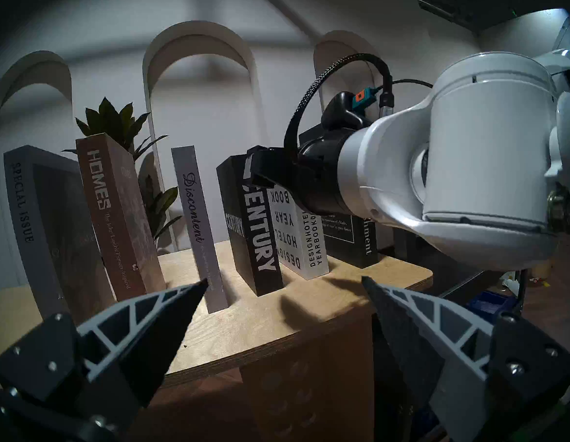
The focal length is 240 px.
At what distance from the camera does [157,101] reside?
5.289 feet

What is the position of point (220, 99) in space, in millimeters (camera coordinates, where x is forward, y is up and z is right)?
(1764, 945, -501)

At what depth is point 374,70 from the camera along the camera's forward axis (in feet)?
7.165

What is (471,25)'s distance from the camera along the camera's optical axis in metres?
2.808

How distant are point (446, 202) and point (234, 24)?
82.96 inches

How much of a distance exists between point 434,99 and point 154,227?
1589 millimetres

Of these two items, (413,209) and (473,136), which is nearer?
(473,136)

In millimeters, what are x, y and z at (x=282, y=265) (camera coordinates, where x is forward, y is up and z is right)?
(493, -93, -7)

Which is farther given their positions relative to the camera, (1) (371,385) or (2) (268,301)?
(1) (371,385)

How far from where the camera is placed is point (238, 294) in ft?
1.280

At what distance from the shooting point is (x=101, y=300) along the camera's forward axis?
1.149ft

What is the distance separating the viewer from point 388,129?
0.149 m

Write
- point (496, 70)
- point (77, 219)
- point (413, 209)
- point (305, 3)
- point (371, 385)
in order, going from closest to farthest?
1. point (496, 70)
2. point (413, 209)
3. point (77, 219)
4. point (371, 385)
5. point (305, 3)

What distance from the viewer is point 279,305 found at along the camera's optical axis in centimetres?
33.5

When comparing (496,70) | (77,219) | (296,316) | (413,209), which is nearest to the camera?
(496,70)

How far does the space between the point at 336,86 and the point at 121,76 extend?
176.4 centimetres

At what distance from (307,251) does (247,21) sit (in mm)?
1992

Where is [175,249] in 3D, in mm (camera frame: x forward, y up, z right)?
(1634, -196, -774)

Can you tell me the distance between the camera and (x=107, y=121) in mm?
1096

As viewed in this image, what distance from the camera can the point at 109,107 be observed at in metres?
1.080

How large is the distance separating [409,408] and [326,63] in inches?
97.48

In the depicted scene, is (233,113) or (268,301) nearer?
(268,301)

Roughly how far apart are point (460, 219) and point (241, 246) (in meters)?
0.334
